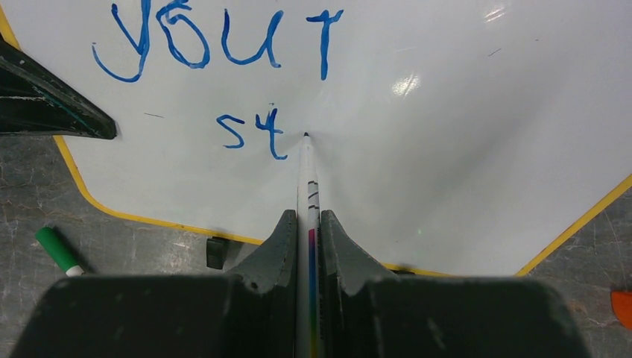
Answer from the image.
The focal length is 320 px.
### Farther one, the point at (601, 299) or the point at (289, 125)? Use a full sentence.
Of the point at (601, 299) and the point at (289, 125), the one sitting further away is the point at (601, 299).

### Farther one, the marker at (308, 196) or the whiteboard at (462, 142)? Use a full sentence.
Of the marker at (308, 196) and the whiteboard at (462, 142), the one sitting further away is the whiteboard.

### Farther one, the point at (369, 238) or the point at (321, 146)? Use a full sentence.
Of the point at (369, 238) and the point at (321, 146), the one sitting further away is the point at (369, 238).

### Farther one, the point at (147, 164) or the point at (369, 19)? Use a full sentence.
Of the point at (147, 164) and the point at (369, 19), the one sitting further away is the point at (147, 164).

### I'd like to know the distance between the marker at (308, 196) and the whiteboard at (462, 142). Use a full sentence.
Measured point to point, the marker at (308, 196) and the whiteboard at (462, 142) are 0.095 m apart.

### At what distance from the camera does the point at (487, 274) appear? Use a full sentence.
Judging by eye, the point at (487, 274) is 0.255 m from the camera.

### If you measured straight from the point at (369, 19) to the point at (147, 164) with a ruler, what would you get? Use a full sentence.
In the real scene, the point at (369, 19) and the point at (147, 164) are separated by 0.165 m, point to point.

